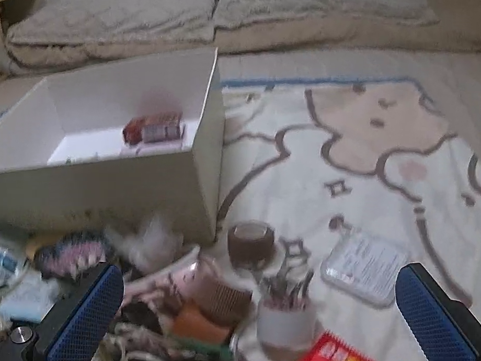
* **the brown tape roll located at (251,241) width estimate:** 1.6in.
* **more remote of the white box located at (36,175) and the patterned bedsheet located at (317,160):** The patterned bedsheet.
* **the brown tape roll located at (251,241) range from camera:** 11.0in.
